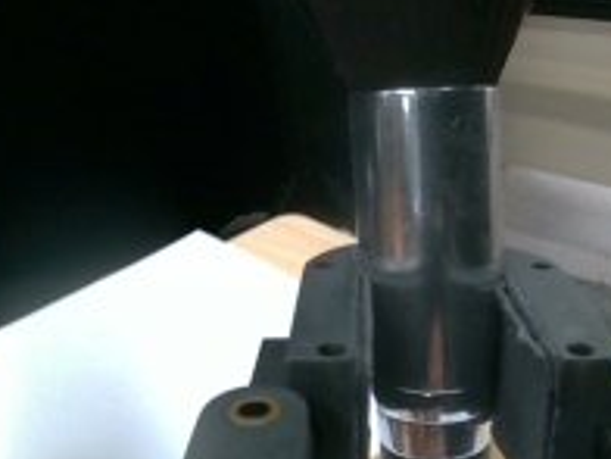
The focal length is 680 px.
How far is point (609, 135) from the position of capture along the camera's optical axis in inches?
56.02

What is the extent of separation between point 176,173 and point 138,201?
0.337 ft

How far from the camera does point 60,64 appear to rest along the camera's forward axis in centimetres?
117.4

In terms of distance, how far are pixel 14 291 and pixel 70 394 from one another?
0.791 metres

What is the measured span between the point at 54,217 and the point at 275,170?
1.676 ft

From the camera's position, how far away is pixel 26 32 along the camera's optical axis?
112.6 centimetres

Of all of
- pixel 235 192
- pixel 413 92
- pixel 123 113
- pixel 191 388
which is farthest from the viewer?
pixel 235 192

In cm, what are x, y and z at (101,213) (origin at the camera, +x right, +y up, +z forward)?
(-36.3, 2.7, 126.0)

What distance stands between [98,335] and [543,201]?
1415mm

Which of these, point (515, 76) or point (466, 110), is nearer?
point (466, 110)

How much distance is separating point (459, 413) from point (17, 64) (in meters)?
1.171

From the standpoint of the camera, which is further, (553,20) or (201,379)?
(553,20)

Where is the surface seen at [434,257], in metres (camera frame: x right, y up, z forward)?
(0.015, -0.003, 0.077)

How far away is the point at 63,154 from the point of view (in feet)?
3.932

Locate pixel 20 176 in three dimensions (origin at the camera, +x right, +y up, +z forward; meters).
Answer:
(-0.460, 0.085, 1.152)

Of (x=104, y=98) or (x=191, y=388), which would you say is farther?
(x=104, y=98)

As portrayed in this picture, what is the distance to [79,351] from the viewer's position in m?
0.500

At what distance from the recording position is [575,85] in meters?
1.436

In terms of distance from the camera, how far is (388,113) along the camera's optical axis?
0.076 metres

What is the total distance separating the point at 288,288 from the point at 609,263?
1.321m

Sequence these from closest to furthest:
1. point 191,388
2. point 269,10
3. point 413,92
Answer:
point 413,92, point 191,388, point 269,10

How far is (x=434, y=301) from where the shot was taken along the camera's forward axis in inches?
3.11

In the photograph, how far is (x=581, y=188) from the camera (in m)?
1.585
